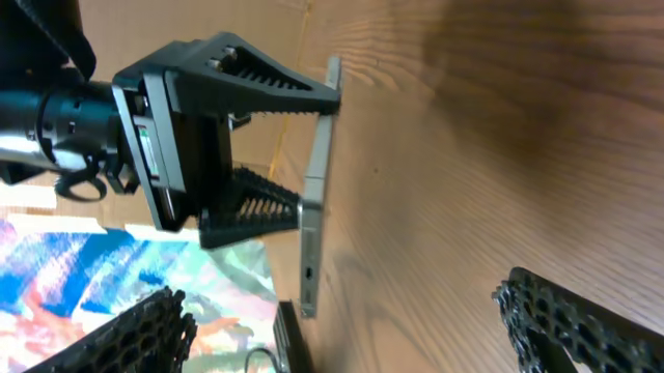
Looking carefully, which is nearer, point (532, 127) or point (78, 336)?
point (532, 127)

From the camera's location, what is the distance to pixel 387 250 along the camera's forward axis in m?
0.318

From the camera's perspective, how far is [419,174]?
0.938 ft

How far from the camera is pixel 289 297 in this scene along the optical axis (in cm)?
59.7

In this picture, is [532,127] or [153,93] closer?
[153,93]

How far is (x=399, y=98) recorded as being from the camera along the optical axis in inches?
13.12

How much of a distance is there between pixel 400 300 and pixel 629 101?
20.9cm

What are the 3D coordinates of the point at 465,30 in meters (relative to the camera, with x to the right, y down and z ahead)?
(0.104, -0.117, 0.254)

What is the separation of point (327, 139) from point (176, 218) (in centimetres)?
10.8

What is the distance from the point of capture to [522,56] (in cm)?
20.4

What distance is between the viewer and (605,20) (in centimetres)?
16.1

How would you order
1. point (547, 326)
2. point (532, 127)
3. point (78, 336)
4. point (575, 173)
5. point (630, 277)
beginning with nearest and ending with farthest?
point (547, 326) → point (630, 277) → point (575, 173) → point (532, 127) → point (78, 336)

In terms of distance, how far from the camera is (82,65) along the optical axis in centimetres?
19.7

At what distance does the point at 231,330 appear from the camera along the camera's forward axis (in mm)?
1029

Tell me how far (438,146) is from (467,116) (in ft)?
0.115

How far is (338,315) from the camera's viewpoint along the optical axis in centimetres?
40.0

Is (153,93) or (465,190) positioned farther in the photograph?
(465,190)

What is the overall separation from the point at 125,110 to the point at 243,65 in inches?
2.47

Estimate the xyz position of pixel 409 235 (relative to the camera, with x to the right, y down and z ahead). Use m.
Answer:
(0.069, 0.044, 0.289)

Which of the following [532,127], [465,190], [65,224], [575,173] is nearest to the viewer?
[575,173]

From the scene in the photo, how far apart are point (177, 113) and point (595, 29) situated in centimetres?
20.7

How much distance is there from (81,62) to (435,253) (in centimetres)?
26.4

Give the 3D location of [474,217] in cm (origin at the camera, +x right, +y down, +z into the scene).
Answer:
(9.7, 2.1, 22.3)
